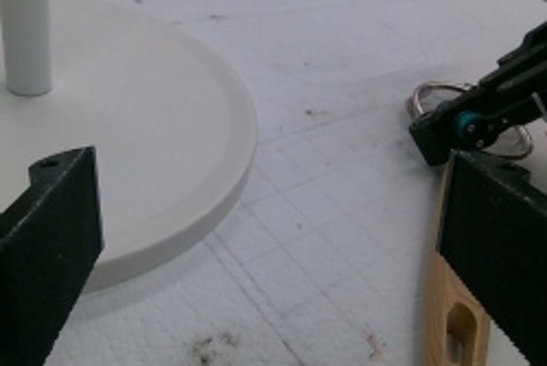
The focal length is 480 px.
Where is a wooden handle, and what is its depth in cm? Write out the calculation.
Location: (456, 314)
Edge pixels: (428, 328), (489, 330)
Size in pixels = sqrt((489 - 428)^2 + (330 - 328)^2) = 61 px
Actual size ≈ 2.0 cm
Distance = focal length * actual size / size in pixels = 480 * 2.0 / 61 = 15.7 cm
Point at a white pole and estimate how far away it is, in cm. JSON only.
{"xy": [29, 7], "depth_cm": 18.6}
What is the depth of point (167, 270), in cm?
16.7
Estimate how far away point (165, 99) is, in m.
0.23
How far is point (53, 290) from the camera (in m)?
0.08
